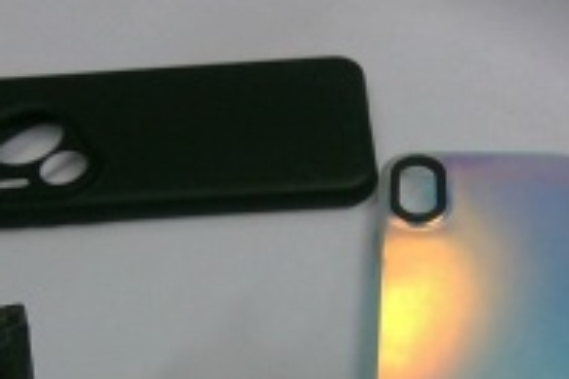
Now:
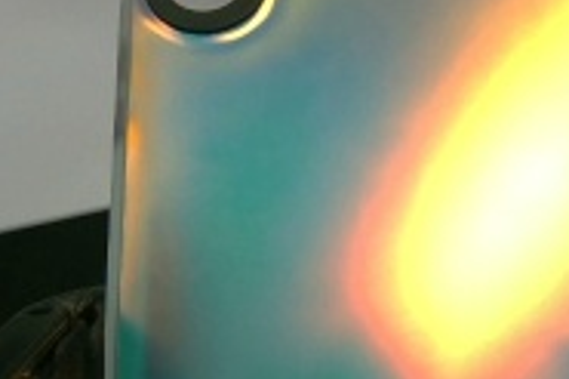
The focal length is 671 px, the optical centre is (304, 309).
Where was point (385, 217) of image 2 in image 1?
out of view
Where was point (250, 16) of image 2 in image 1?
moved
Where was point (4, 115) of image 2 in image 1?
out of view
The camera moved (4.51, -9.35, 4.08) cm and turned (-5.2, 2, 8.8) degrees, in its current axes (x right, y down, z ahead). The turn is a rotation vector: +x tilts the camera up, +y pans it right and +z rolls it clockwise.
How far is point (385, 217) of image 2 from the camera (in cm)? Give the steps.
Same point in image 1: out of view, so can't triangulate
Estimated depth ≈ 8.4 cm
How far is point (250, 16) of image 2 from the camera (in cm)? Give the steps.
Same point in image 1: it moved, so can't triangulate
Estimated depth ≈ 8.8 cm
